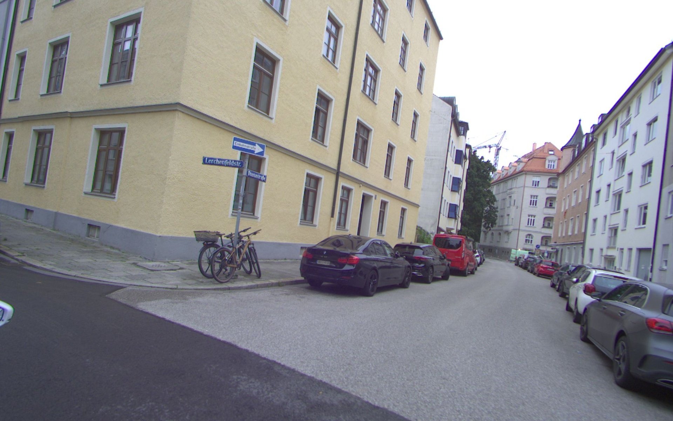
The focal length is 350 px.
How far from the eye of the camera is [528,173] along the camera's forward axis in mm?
71700

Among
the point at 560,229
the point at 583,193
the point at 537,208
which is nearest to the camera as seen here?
the point at 583,193

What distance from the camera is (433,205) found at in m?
36.1

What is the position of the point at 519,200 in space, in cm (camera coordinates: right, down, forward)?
(3850, -389, 7349)

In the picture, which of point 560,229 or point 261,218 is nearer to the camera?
point 261,218

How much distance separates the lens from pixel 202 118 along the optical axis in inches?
370

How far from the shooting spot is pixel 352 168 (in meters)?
16.9

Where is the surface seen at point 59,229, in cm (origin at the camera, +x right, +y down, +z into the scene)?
(-919, 30, 1142)

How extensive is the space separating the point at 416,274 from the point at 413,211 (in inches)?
523

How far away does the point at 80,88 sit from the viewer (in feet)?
38.2

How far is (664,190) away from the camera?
1973cm

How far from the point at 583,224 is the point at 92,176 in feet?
142

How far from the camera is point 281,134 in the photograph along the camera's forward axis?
1230cm

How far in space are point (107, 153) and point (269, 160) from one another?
16.1ft

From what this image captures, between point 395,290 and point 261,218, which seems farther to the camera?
point 261,218

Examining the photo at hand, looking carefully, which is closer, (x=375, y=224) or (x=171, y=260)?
(x=171, y=260)

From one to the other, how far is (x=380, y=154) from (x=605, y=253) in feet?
74.9

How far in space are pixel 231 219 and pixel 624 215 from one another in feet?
94.2

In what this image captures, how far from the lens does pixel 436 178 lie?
118 feet

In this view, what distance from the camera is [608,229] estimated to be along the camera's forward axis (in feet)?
94.4

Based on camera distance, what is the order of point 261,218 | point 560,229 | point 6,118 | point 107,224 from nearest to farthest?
1. point 107,224
2. point 261,218
3. point 6,118
4. point 560,229

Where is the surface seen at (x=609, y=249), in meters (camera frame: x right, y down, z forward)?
(22.24, 2.35, 28.40)

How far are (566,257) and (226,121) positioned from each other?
46729mm
